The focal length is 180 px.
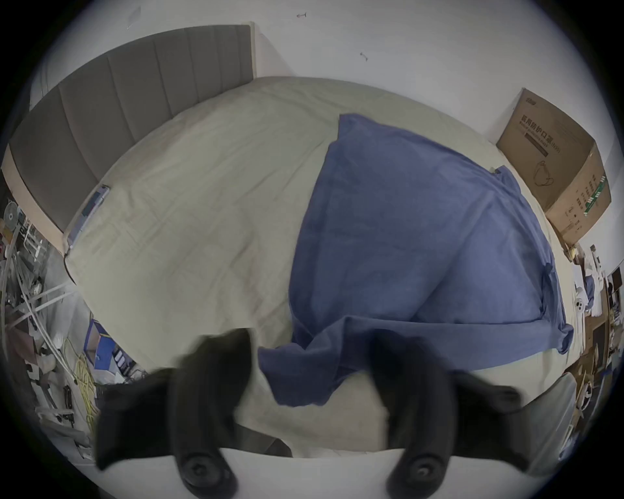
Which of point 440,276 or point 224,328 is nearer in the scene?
point 224,328

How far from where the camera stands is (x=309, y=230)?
174mm

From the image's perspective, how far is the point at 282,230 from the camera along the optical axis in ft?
0.568

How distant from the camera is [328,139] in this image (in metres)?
0.274

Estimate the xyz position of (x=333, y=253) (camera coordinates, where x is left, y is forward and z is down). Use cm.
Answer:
(-1.8, 16.1, 0.3)

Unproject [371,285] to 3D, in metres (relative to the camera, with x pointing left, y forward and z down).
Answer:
(-0.049, 0.146, 0.029)

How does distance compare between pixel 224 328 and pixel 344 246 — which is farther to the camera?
pixel 344 246

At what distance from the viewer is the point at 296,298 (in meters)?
0.139

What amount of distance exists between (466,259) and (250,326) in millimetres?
237

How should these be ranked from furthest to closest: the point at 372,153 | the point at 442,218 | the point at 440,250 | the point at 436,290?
the point at 372,153 → the point at 442,218 → the point at 440,250 → the point at 436,290

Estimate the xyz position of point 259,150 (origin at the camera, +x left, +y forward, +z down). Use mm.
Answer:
(79, 247, -150)

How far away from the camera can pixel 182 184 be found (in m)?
0.207

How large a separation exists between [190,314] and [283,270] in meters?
0.089

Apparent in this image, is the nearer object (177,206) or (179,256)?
(179,256)

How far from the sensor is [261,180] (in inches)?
8.27

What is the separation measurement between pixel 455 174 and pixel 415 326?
1.029 ft

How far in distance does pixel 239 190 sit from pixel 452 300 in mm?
258

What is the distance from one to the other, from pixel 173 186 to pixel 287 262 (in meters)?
0.211

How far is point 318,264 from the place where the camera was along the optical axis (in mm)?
155

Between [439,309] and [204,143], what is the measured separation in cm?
42.2

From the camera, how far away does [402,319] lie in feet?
0.425

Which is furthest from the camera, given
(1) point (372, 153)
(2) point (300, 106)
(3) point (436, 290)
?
(2) point (300, 106)

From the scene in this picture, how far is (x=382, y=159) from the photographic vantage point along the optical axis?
25.2 cm
